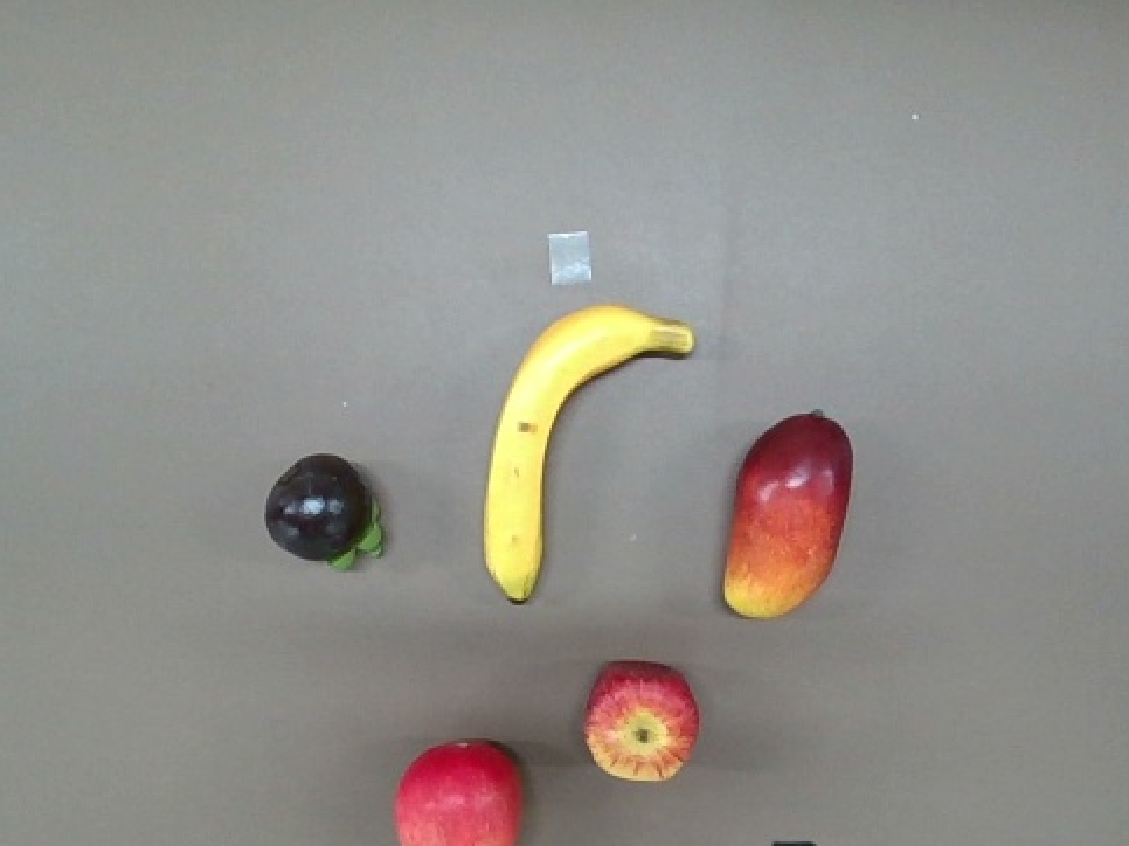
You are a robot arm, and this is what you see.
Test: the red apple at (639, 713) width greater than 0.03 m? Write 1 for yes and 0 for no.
1

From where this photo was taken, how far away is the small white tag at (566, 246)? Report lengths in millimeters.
536 mm

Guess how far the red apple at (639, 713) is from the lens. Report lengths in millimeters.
506 mm

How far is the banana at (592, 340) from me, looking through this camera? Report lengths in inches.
20.1 in

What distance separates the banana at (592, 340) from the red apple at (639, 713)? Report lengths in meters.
0.211 m

